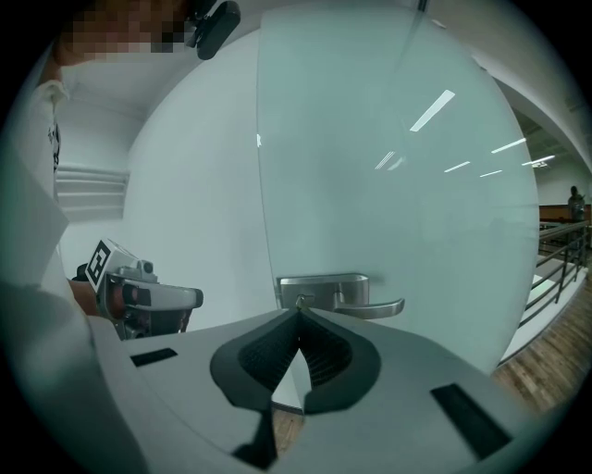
what is distance of the point at (346,298) to the camera
22.8 cm
Which is further off, the point at (380,299) or the point at (237,191)?
The point at (237,191)
What's the depth to the point at (256,247)?
28.7 cm
Need depth of the plate seen at (324,289) from the camera.
23.8 cm
Roughly how far is the point at (298,116) from the plate seen at (324,289) in the actual scene?
36.8 cm
Determine whether the point at (417,316) is positioned at a distance of less than 40 cm from the camera.
Yep
How far from the camera would you say the point at (343,128) is?
23.5 cm
From this vantage point, how far off is the point at (298,116)?
25.5 cm
